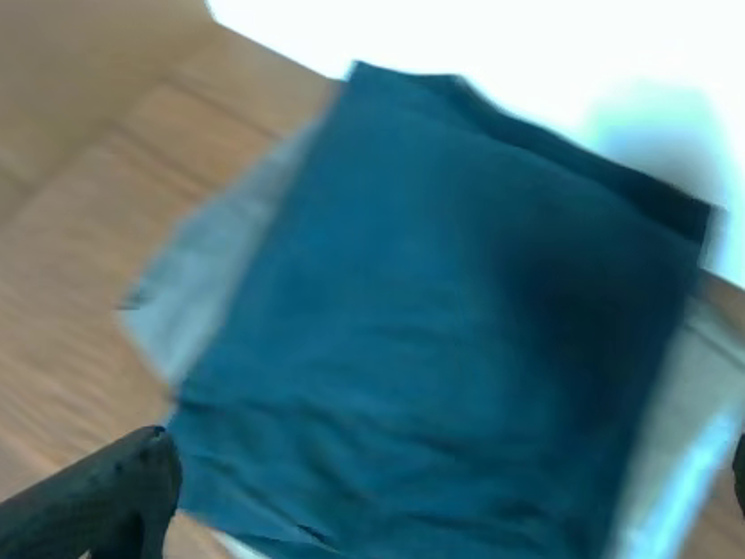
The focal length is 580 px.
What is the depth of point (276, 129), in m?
0.484
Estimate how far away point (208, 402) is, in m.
0.330
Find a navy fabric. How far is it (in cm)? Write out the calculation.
Location: (416, 387)
Endpoints: (253, 261), (629, 454)
Span in pixels = √((629 - 253)² + (454 - 261)²) = 423 px
Actual span ≈ 25.1 cm
Distance from the camera = focal length · actual span / span in pixels = 580 · 25.1 / 423 = 34.4 cm
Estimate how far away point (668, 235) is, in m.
0.352
